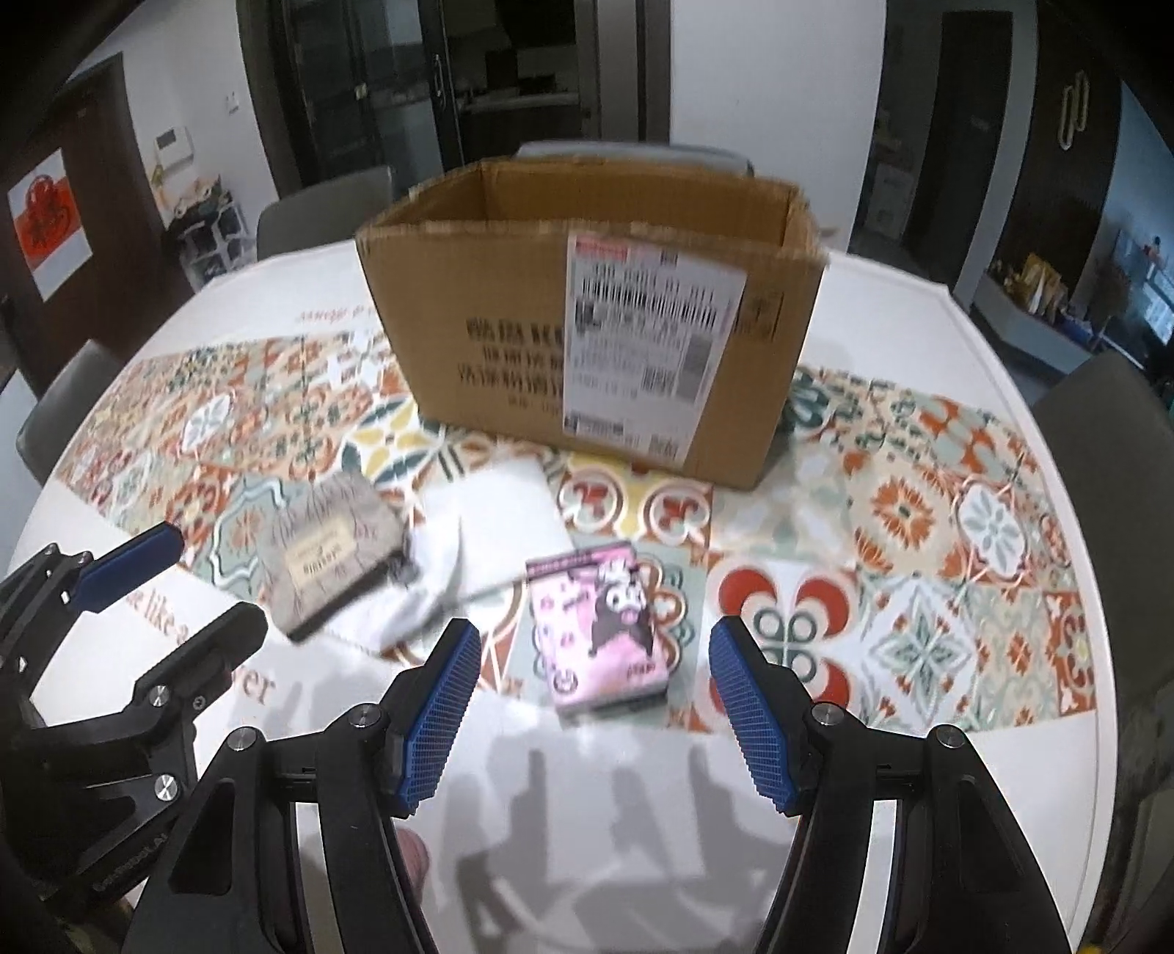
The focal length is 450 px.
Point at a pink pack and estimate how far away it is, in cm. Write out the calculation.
Location: (601, 650)
Edge pixels: (536, 640), (650, 615)
Size in the image = sqrt((650 - 536)^2 + (640 - 615)^2) = 117 px
True size ≈ 5.0 cm
Distance from the camera = focal length * true size / size in the image = 450 * 5.0 / 117 = 19.2 cm
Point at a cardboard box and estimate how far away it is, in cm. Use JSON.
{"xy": [462, 263], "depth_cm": 18.1}
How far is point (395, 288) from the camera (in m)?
0.203
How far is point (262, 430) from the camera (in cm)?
31.8
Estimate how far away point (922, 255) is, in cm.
209.1
